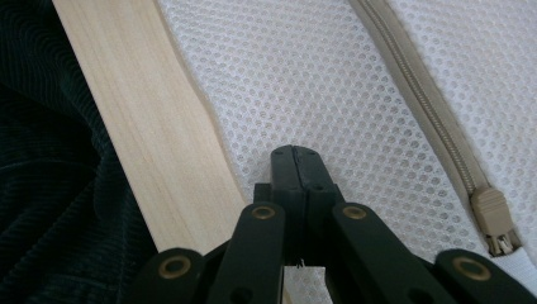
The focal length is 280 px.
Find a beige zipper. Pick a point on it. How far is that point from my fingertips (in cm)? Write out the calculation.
Where the fingertips would meet: pixel (289, 167), depth ≈ 11.2 cm
Beige zipper: pixel (412, 82), depth ≈ 11.0 cm
Ahead = object depth − fingertip depth = 11.0 − 11.2 = -0.2 cm
Right of the fingertips ≈ 4.9 cm
Down from the fingertips ≈ -3.4 cm
Straight-line distance = √(ahead² + right² + down²) = √((-0.2)² + 4.9² + (-3.4)²) = 6.0 cm
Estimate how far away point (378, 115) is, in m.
0.110
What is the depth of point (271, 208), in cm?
6.6
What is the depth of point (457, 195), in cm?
10.3
